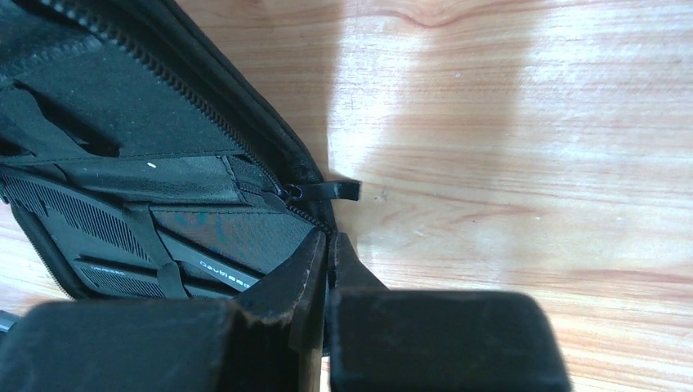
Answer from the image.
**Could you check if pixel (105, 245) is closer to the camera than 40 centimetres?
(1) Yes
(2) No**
(1)

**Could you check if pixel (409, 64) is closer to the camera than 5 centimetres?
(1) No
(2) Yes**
(1)

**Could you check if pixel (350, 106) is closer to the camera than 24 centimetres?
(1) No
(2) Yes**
(2)

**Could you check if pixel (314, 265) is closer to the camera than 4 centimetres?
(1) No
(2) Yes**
(1)

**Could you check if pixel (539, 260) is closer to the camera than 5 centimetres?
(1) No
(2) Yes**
(1)

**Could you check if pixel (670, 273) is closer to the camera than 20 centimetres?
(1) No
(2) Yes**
(2)

